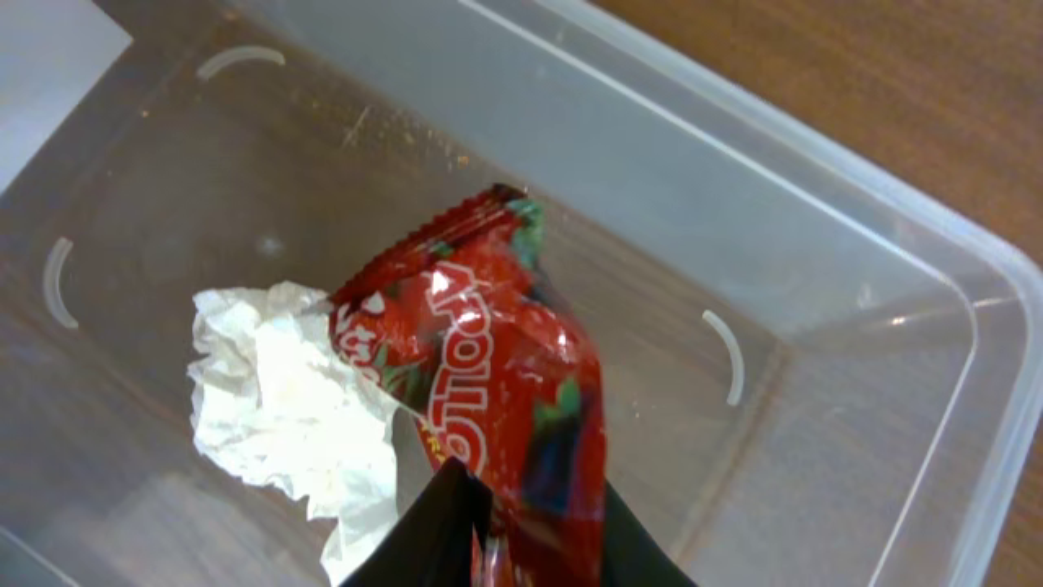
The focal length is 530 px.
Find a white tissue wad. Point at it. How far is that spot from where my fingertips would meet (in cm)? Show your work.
Where the fingertips would meet: pixel (517, 482), depth: about 9.5 cm
White tissue wad: pixel (290, 414), depth: about 16.6 cm
Forward = object depth - fingertip depth = 16.6 - 9.5 = 7.1 cm
Right of the fingertips: about -7.2 cm
Down from the fingertips: about 0.4 cm
Distance = sqrt(forward^2 + right^2 + down^2) = sqrt(7.1^2 + (-7.2)^2 + 0.4^2) = 10.1 cm
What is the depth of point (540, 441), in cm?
7.6
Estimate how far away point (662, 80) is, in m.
0.14
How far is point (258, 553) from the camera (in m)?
0.20
